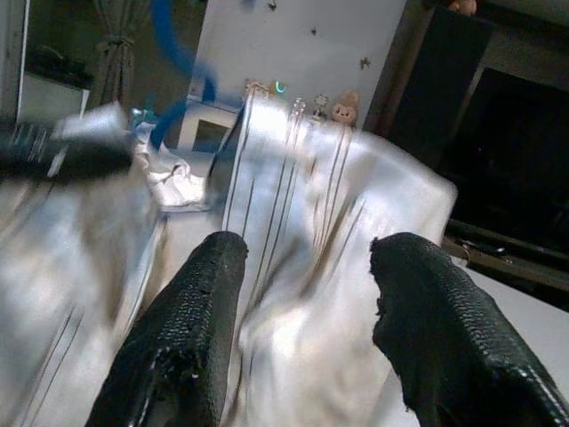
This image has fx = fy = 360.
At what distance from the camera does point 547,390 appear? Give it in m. 0.054
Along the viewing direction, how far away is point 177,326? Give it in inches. 2.4
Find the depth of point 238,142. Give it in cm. 19.3
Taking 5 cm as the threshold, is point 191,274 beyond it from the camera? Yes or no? Yes.
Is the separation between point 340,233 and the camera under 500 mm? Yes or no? Yes.
